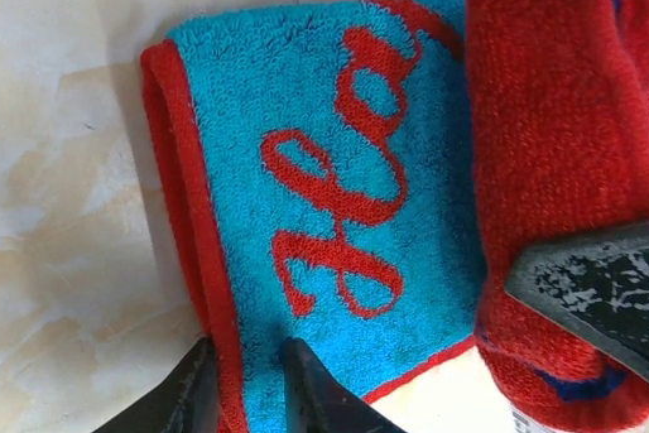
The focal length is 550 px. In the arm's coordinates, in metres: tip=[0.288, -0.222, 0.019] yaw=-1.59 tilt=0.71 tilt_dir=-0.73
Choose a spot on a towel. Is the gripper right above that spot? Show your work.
Towel: at (306, 97)
Spot straight below the gripper: (250, 352)
Gap right in the picture ≈ 0.013 m
Gap up in the picture ≈ 0.065 m
Picture right, in the arm's axes = (cos(yaw), sin(yaw)) = (cos(-1.59), sin(-1.59)) = (-0.019, -1.000)
Picture up, in the arm's axes = (-sin(yaw), cos(yaw)) = (1.000, -0.019)
Move = gap right × picture right + gap up × picture up = 0.013 × (-0.019, -1.000) + 0.065 × (1.000, -0.019) = (0.065, -0.014) m
Goal = tip + move = (0.288, -0.222) + (0.065, -0.014) = (0.353, -0.236) m
Distance to move = √(0.065² + (-0.014)²) = 0.066 m
Lined up (within 0.02 m)? 0.066 ≥ 0.02, so no
